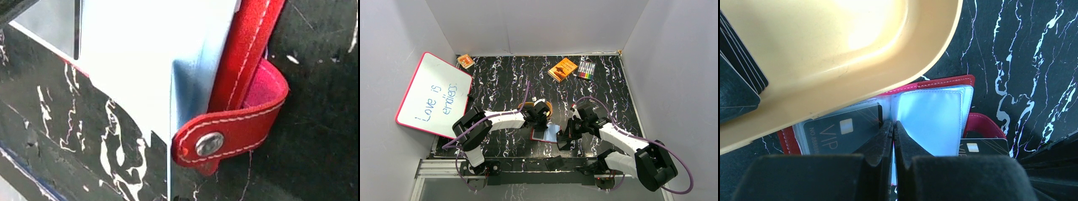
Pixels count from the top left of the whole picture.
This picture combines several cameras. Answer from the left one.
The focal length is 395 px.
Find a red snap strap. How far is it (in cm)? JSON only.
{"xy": [232, 131], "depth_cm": 12.2}
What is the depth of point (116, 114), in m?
0.213
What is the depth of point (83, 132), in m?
0.250
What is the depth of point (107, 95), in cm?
21.0
